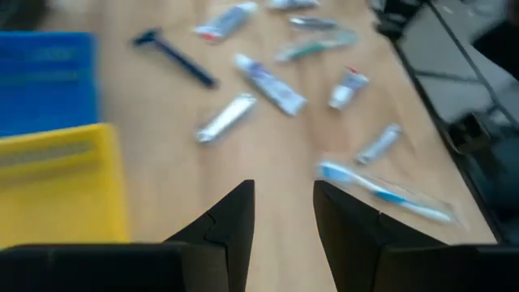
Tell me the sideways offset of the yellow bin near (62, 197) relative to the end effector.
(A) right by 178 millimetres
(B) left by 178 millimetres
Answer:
(B)
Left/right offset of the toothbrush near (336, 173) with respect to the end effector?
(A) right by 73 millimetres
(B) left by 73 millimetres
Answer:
(A)
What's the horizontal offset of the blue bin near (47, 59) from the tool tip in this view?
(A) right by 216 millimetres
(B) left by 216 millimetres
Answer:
(B)
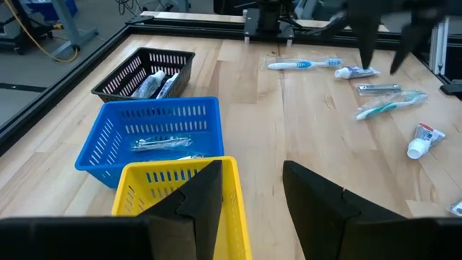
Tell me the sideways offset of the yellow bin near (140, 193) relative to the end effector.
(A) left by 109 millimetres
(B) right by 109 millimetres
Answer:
(A)
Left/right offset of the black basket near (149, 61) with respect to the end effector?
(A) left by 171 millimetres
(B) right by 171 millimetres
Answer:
(A)
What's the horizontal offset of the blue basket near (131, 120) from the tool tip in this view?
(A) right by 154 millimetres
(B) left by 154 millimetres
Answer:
(B)
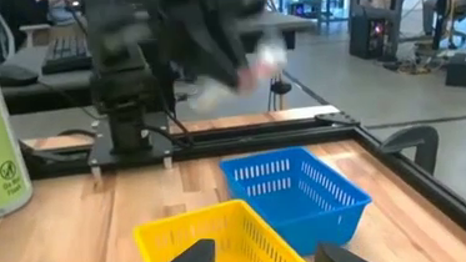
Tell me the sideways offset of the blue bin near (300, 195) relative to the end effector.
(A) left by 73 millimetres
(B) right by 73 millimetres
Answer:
(B)
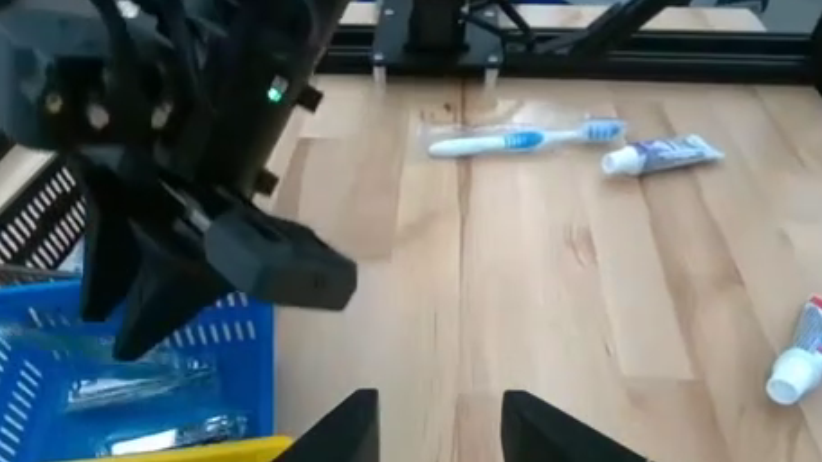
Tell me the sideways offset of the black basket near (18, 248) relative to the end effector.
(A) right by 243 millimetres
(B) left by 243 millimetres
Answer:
(B)
